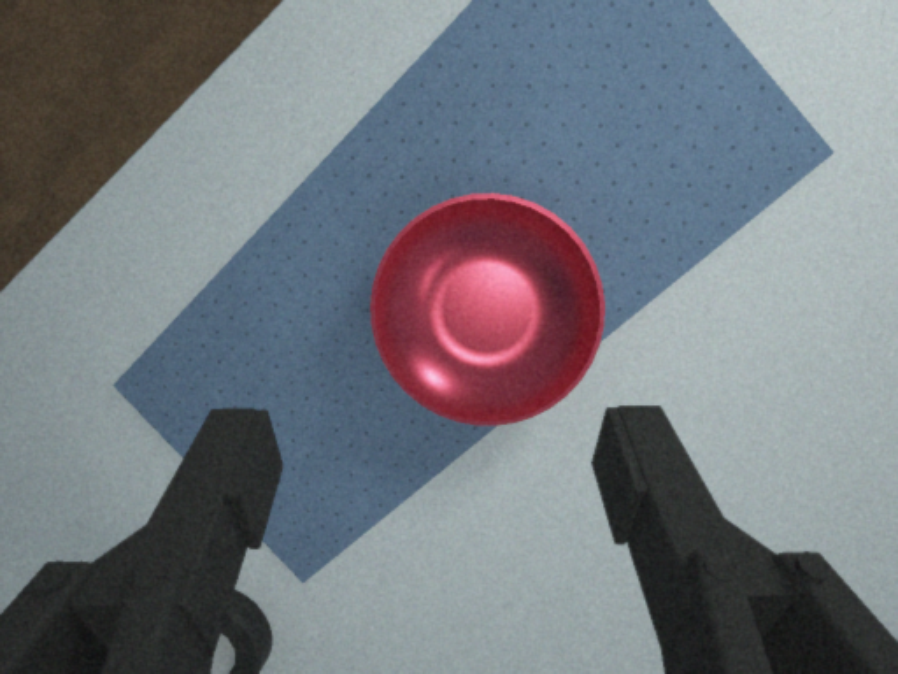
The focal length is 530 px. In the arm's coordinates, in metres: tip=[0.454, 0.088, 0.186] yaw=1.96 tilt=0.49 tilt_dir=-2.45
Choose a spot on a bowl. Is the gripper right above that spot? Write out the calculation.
Bowl: at (488, 309)
Spot straight below the gripper: (493, 300)
Offset right in the image ≈ -0.004 m
Offset up in the image ≈ -0.006 m
Image right, in the arm's axes = (cos(yaw), sin(yaw)) = (cos(1.96), sin(1.96)) = (-0.379, 0.925)
Image up, in the arm's axes = (-sin(yaw), cos(yaw)) = (-0.925, -0.379)
Move = offset right × image right + offset up × image up = -0.004 × (-0.379, 0.925) + (-0.006) × (-0.925, -0.379) = (0.007, -0.001) m
Target = tip + move = (0.454, 0.088) + (0.007, -0.001) = (0.461, 0.087) m
Distance to move = √(0.007² + (-0.001)²) = 0.007 m
Lined up (within 0.02 m)? 0.007 < 0.02, so yes
